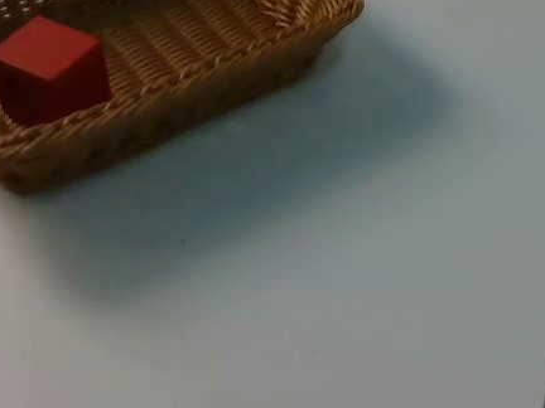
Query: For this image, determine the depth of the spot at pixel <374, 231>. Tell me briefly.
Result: Looks like 0.469 m.
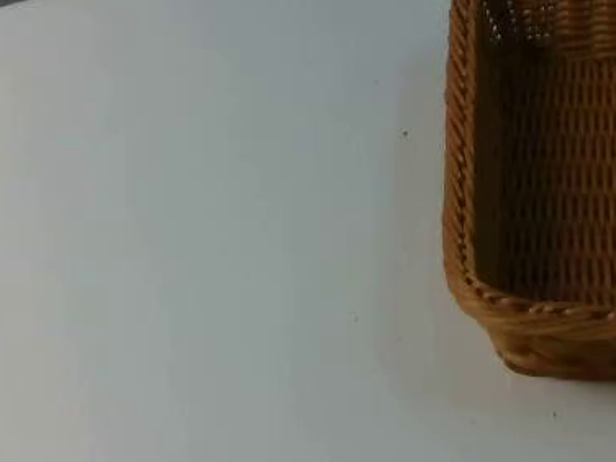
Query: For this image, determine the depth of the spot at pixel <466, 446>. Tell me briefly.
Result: Looks like 0.460 m.
